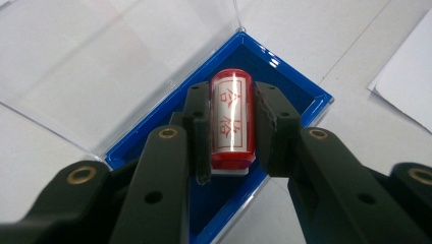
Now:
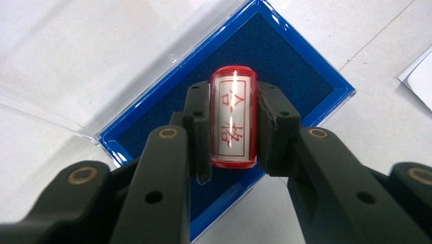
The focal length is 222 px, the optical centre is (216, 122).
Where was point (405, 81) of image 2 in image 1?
[374, 90]
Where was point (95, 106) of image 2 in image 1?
[100, 132]
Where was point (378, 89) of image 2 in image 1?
[354, 99]
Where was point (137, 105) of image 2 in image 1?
[140, 124]
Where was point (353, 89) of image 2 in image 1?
[330, 97]
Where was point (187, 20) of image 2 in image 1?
[183, 56]
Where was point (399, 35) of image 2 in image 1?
[360, 55]
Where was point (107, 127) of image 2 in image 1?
[112, 147]
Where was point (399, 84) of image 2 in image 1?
[370, 93]
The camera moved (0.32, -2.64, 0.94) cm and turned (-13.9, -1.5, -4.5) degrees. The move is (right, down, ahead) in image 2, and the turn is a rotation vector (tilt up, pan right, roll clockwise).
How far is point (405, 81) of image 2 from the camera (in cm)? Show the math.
Same point in image 1: (374, 90)
Lens distortion: small
Corrected for the turn = (374, 90) rotated by (13.9, 1.5, 4.5) degrees = (397, 45)
Shift in y = 45 - 81 = -36 px
Pixels from centre = 45 - 122 = -77 px
Depth = (focal length * move down - pixels from centre * move ahead) / shift = (222 * (-2.64) - (-77) * 0.94) / (-36) = (-586.08 - (-72.38)) / (-36) = -513.7 / (-36) = 14.3 cm
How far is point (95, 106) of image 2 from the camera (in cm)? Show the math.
Same point in image 1: (100, 132)
Lens distortion: small
Corrected for the turn = (100, 132) rotated by (13.9, 1.5, 4.5) degrees = (106, 69)
Shift in y = 69 - 106 = -37 px
Pixels from centre = 69 - 122 = -53 px
Depth = (focal length * move down - pixels from centre * move ahead) / shift = (222 * (-2.64) - (-53) * 0.94) / (-37) = (-586.08 - (-49.82)) / (-37) = -536.26 / (-37) = 14.5 cm
